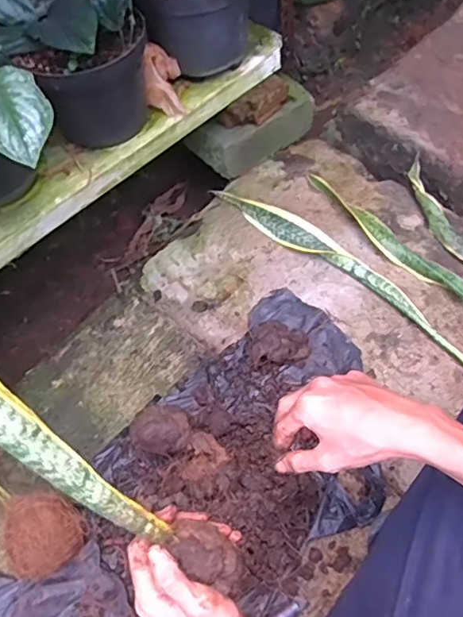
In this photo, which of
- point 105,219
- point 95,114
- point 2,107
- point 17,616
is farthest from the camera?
point 105,219

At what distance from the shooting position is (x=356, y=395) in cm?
42.1

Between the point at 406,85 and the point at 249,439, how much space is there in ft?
2.710

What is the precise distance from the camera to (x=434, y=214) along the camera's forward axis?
86.4 centimetres

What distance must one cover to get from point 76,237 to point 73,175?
0.286m

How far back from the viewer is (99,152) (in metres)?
0.771

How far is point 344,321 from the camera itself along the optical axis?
2.524ft

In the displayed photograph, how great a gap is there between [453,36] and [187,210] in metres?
0.713

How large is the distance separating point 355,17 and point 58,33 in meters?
0.942

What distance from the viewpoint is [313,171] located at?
94.9cm

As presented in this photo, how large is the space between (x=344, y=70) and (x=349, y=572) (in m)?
1.159

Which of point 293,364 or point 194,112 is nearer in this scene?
point 293,364

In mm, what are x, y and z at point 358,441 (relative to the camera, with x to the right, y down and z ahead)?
(101, 106, 404)

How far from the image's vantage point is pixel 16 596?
60.8cm

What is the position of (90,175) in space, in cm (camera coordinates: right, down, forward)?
(-19.0, -17.9, 75.2)

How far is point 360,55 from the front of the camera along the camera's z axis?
1.406 metres

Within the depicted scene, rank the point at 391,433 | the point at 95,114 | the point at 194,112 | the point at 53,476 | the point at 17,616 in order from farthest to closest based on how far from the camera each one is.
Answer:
the point at 194,112
the point at 95,114
the point at 17,616
the point at 391,433
the point at 53,476

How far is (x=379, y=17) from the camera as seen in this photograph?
1.426 metres

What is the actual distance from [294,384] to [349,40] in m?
1.003

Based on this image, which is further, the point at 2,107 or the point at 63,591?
the point at 63,591

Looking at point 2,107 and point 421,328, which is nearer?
point 2,107

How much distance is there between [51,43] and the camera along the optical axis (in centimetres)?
67.2

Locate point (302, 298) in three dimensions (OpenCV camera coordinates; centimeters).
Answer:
(11.0, -1.5, 80.1)
